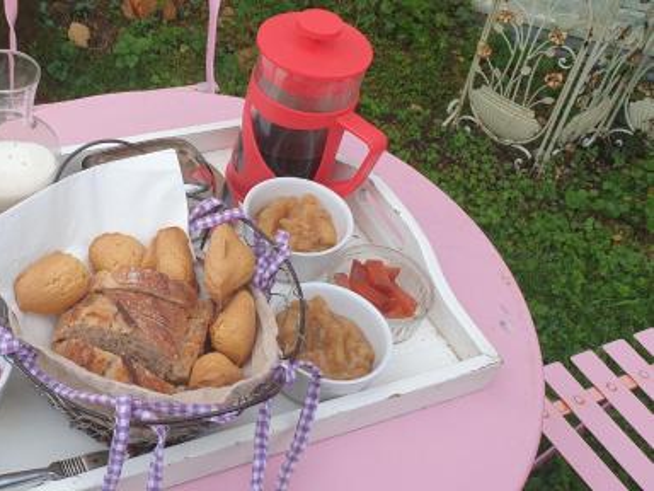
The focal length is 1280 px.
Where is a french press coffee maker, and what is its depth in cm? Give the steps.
Pixel: (304, 104)
Opposite edges: (288, 174), (324, 11)
Size in the image = √((324 - 288)² + (174 - 11)²) = 167 px
Real size ≈ 15.3 cm
Distance = focal length · real size / size in the image = 1280 · 15.3 / 167 = 117.3 cm
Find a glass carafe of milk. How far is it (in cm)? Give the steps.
Pixel: (4, 135)
Opposite edges: (0, 212), (5, 50)
Size in the image = √((5 - 0)² + (212 - 50)²) = 162 px
Real size ≈ 14.5 cm
Distance = focal length · real size / size in the image = 1280 · 14.5 / 162 = 114.6 cm
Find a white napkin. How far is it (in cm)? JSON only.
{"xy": [82, 222], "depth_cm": 105.9}
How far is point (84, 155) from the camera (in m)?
1.241
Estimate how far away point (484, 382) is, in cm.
114.5
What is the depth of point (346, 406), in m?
1.070
